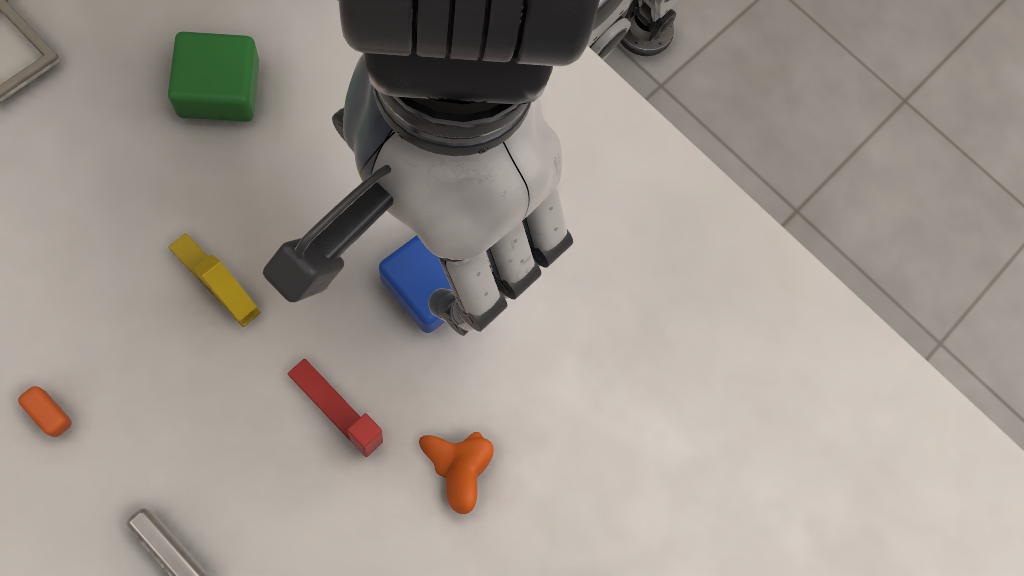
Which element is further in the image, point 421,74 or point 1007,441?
point 1007,441

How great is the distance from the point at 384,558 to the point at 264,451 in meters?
0.094

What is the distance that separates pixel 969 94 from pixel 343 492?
1456mm

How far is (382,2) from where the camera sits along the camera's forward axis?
0.808 ft

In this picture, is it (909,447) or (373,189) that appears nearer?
(373,189)

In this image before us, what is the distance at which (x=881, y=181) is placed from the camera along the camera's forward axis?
1.534 m

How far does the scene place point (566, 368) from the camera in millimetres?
585

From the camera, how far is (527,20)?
9.96 inches

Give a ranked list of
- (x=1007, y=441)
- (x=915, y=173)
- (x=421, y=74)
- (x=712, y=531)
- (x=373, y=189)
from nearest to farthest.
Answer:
(x=421, y=74), (x=373, y=189), (x=712, y=531), (x=1007, y=441), (x=915, y=173)

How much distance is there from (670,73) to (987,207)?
56.9 centimetres

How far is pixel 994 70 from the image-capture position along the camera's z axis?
5.345 feet

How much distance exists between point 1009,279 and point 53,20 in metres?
1.429

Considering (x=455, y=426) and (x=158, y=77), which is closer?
(x=455, y=426)

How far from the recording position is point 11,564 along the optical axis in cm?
51.4

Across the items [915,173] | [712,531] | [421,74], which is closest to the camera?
[421,74]

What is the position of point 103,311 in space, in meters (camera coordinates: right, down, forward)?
(-0.246, 0.014, 0.562)

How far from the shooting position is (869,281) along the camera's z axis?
1.475m

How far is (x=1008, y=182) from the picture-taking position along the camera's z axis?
1562 mm

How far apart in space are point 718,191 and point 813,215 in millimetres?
931

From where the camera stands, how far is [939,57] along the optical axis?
162.4cm

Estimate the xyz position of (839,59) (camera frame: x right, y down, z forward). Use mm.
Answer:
(561, -392, 1598)

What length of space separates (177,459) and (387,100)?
12.27 inches

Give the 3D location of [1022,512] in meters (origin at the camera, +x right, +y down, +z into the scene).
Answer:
(0.324, 0.142, 0.592)
